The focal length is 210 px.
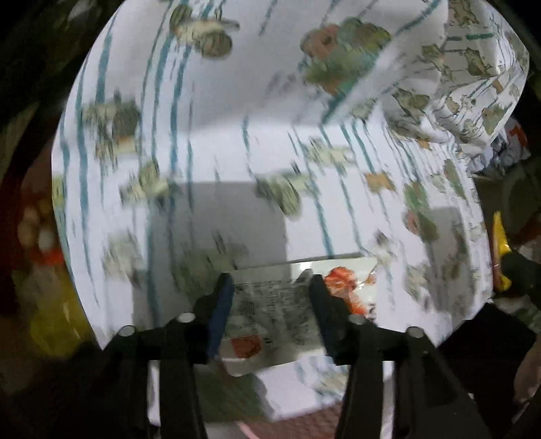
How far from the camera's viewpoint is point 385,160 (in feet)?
0.639

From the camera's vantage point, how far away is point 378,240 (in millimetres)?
164

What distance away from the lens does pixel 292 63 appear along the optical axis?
0.098 metres

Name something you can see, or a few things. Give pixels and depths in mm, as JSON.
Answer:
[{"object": "counter cloth", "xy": [209, 111], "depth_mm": 129}, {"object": "white wrapper", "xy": [294, 297], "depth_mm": 128}]

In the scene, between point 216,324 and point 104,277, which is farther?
point 104,277

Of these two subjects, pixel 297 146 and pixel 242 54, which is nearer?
pixel 242 54

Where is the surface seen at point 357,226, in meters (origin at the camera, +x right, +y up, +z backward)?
(0.073, -0.001, -0.163)

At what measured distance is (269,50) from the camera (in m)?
0.084

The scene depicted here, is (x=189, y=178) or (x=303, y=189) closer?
(x=189, y=178)

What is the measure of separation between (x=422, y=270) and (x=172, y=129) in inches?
10.31

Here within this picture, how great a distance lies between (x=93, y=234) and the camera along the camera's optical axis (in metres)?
0.115

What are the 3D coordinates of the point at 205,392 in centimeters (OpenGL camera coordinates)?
(-4.4, -11.5, -10.4)

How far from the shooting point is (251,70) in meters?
0.098

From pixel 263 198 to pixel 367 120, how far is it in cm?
16.0

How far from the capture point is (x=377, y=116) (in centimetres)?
19.3

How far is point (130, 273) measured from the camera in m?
0.116

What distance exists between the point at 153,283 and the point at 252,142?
0.130 metres

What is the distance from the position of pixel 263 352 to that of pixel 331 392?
7.3 cm
